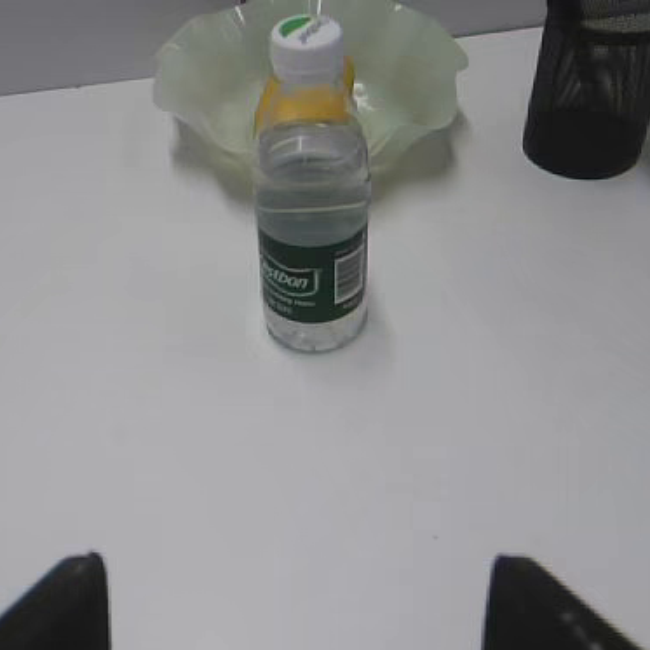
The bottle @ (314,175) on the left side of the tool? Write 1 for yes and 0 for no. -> 0
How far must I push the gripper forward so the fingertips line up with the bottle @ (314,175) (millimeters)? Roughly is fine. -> 305
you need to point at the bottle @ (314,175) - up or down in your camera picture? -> up
